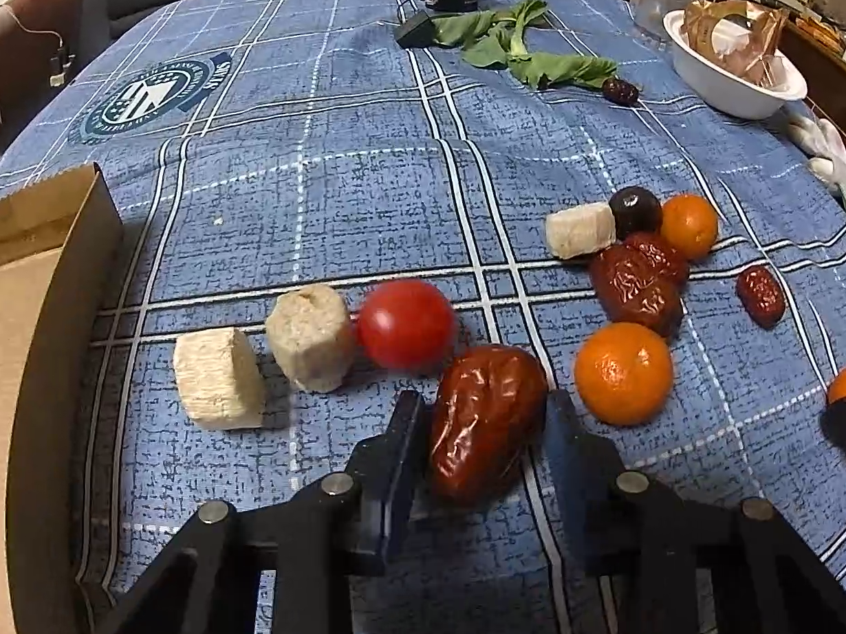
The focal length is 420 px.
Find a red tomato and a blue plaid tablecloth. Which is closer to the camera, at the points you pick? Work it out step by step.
Red tomato: at (407, 324), depth ≈ 11.8 cm
Blue plaid tablecloth: at (349, 159), depth ≈ 18.9 cm
Compare the depths: 11.8 < 18.9
Closer: red tomato
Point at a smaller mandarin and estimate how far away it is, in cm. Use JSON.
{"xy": [689, 225], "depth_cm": 17.2}
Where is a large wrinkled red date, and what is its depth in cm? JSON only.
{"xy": [487, 420], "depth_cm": 10.5}
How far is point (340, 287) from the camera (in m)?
0.154
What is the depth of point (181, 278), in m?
0.144
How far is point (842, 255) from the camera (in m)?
0.217
